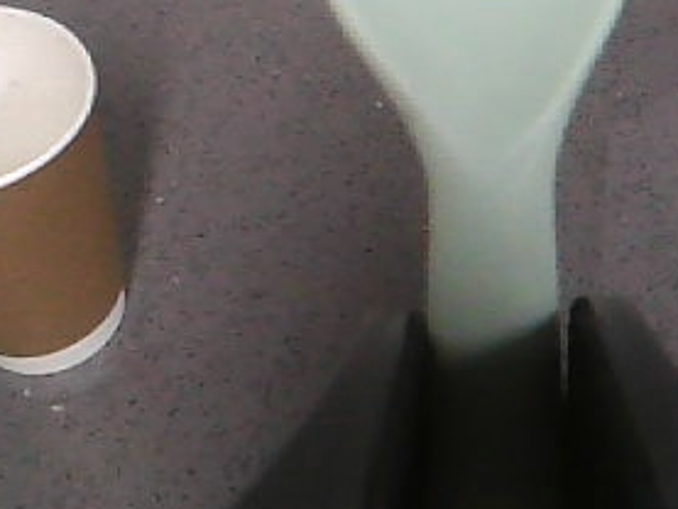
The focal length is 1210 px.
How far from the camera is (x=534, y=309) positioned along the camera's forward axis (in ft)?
0.408

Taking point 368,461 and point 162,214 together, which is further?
point 162,214

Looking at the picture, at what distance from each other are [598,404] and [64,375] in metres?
0.428

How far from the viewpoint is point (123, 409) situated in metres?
0.495

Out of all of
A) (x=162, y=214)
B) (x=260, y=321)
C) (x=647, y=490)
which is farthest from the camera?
(x=162, y=214)

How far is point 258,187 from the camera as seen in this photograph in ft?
1.825

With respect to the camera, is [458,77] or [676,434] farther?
[458,77]

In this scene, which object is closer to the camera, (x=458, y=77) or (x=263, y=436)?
(x=458, y=77)

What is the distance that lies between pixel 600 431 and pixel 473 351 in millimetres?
26

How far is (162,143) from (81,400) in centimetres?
13.3

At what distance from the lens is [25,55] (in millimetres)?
448

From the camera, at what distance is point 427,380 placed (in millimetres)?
114

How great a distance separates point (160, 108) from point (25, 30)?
151mm

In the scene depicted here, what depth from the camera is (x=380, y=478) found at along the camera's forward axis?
0.089 meters

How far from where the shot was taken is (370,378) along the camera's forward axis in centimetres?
10.2

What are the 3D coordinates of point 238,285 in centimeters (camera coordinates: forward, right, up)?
(52.5, -4.1, -1.2)

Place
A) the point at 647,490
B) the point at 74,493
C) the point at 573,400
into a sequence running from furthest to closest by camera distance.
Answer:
the point at 74,493 > the point at 573,400 > the point at 647,490

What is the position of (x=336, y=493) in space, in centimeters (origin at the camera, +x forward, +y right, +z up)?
(8.6, 0.0, -1.6)

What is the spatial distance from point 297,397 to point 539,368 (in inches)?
14.66

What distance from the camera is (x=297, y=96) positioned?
0.589 meters

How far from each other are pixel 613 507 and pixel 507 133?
48mm

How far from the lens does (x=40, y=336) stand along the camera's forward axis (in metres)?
0.480

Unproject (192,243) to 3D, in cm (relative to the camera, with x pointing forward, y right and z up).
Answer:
(54.1, -6.3, 0.5)
